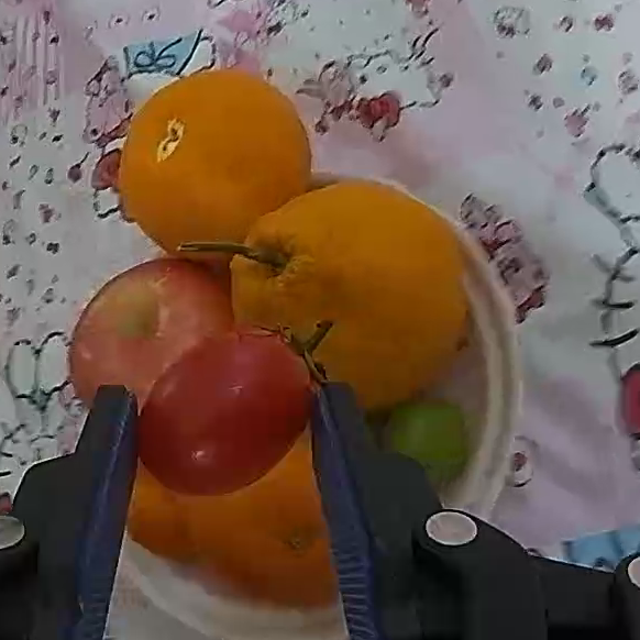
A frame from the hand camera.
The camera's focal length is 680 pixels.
If the green fruit at 425,431 were picked up and set down right beside the red tomato at 229,406, would it have moved mostly away from the camera or toward the camera?
=> toward the camera
If you moved straight from the lens to each object at the same pace, which trip, to the green fruit at 425,431 or the red tomato at 229,406, would be slower?
=> the green fruit
Reading this photo right to left, which comes first, the red tomato at 229,406 or the green fruit at 425,431?
=> the green fruit
With a horizontal ruler's zero at the left edge of the photo, which has the smaller reading, the green fruit at 425,431 or the red tomato at 229,406?
=> the red tomato
